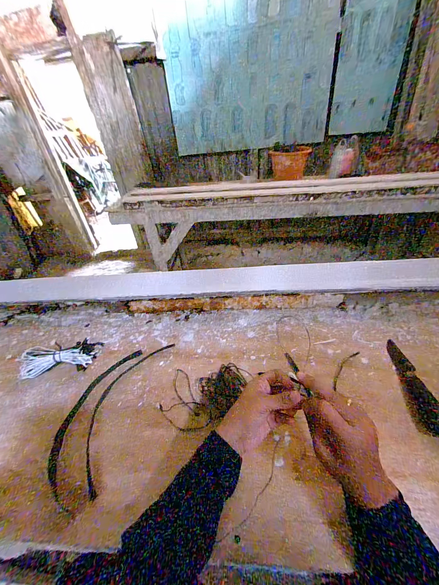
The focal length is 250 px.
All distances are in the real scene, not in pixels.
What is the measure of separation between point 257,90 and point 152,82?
0.816 m

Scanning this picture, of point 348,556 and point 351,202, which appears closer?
point 348,556

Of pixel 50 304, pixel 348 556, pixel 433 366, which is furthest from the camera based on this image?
pixel 50 304

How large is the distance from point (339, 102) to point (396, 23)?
0.507 m

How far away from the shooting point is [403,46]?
164.2 centimetres

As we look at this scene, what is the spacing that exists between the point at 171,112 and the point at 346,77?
4.383ft

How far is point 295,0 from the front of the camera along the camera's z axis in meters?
1.572

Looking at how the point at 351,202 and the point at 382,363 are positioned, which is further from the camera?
the point at 351,202

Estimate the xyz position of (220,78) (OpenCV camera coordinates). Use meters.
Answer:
(0.004, -1.607, 1.853)

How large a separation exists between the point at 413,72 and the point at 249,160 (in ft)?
3.878

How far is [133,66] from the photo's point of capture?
70.48 inches

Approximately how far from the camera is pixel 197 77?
184.3cm

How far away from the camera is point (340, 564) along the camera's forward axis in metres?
0.295

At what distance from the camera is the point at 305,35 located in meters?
1.672

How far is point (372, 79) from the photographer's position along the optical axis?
68.51 inches

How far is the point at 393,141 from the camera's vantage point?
5.142 ft

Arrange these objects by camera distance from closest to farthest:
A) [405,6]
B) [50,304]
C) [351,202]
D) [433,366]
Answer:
[433,366] → [50,304] → [351,202] → [405,6]

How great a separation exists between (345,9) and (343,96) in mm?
455

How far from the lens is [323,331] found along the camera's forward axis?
1.862ft

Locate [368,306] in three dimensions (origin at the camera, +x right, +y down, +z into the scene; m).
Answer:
(0.371, 0.034, 0.615)

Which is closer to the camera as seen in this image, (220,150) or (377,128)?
(377,128)

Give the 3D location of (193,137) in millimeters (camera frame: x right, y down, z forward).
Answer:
(-220, -1333, 2120)

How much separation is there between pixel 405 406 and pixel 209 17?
8.082 feet
